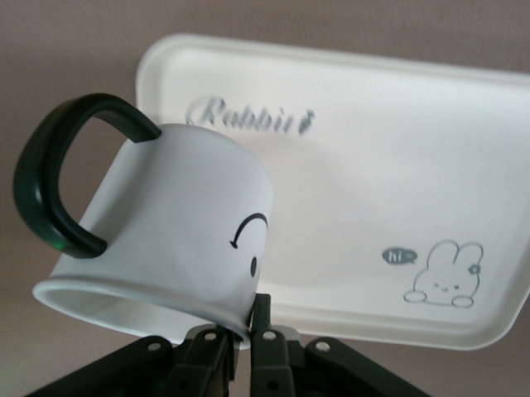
Measure the width of the cup from the image. Measure in inches. Just the number. -> 4
What is the depth value of the tray? Measure in inches. Just the number. -> 9
what is distance of the cup to the camera
Measure in inches. Just the number. -> 5
